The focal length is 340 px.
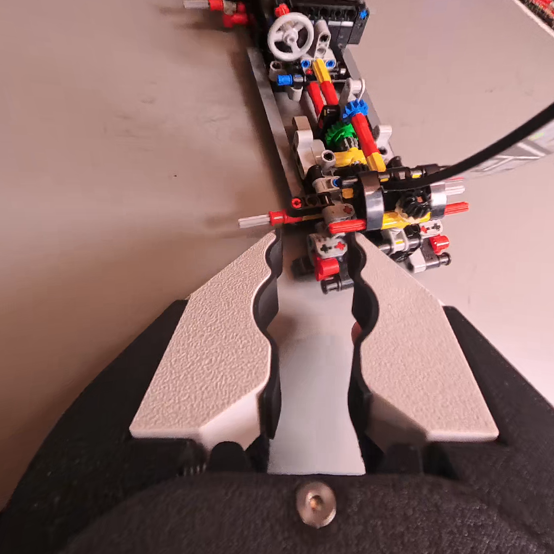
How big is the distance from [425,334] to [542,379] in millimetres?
151

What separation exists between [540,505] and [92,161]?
213 mm

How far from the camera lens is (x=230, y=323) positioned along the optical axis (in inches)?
3.52

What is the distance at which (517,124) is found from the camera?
23.8cm

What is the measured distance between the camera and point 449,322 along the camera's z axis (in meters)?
0.083

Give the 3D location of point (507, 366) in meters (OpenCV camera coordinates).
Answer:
(0.052, 0.020, 0.071)

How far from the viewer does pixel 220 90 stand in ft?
0.693

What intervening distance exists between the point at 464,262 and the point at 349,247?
10.9 centimetres

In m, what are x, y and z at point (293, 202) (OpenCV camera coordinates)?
(0.009, -0.036, 0.160)

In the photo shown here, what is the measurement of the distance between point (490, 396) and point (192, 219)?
15.4cm

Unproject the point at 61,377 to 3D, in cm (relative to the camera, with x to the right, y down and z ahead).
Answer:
(-8.6, 4.0, 15.2)

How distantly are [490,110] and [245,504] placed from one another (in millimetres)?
301

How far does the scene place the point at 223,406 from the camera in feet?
0.227

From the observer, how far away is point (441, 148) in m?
0.220

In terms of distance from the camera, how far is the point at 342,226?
137 millimetres

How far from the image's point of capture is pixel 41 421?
146mm

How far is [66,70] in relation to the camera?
201 mm
